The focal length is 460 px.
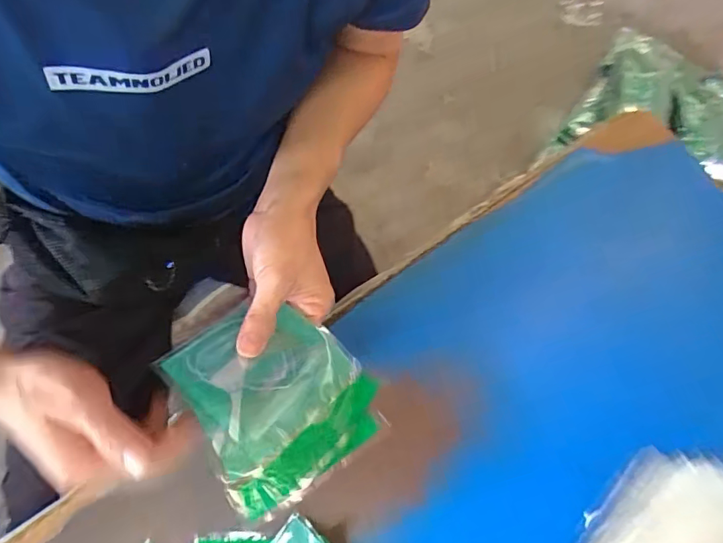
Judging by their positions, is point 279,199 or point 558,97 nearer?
point 279,199

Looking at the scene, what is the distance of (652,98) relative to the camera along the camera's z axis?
119.6 cm

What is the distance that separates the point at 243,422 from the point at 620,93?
1.328m

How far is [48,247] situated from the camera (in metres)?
0.488

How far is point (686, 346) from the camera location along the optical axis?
1.573ft

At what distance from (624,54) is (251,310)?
1437mm

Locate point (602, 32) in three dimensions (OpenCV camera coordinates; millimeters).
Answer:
(728, -720, 1398)

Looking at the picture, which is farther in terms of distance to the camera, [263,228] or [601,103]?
[601,103]

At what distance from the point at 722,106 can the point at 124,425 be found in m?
1.616

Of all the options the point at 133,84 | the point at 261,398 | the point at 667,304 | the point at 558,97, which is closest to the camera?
the point at 133,84

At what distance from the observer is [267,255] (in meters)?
0.357

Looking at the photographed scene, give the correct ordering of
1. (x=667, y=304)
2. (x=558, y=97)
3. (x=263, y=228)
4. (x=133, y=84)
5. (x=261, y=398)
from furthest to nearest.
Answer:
(x=558, y=97)
(x=667, y=304)
(x=263, y=228)
(x=261, y=398)
(x=133, y=84)

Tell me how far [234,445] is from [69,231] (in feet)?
1.077

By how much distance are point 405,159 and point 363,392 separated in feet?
3.687

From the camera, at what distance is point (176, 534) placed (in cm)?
38.7

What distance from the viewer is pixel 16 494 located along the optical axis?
459 mm

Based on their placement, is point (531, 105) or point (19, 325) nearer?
point (19, 325)

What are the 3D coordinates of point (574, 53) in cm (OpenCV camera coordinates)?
(64.4, -66.0, 140.3)

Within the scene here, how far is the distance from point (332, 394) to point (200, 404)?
0.090m

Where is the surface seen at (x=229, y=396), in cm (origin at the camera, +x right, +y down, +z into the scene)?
(-9.0, 8.5, 31.6)

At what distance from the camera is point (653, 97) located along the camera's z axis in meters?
1.195

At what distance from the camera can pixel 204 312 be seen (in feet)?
2.426

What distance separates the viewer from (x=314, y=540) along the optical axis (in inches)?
14.94
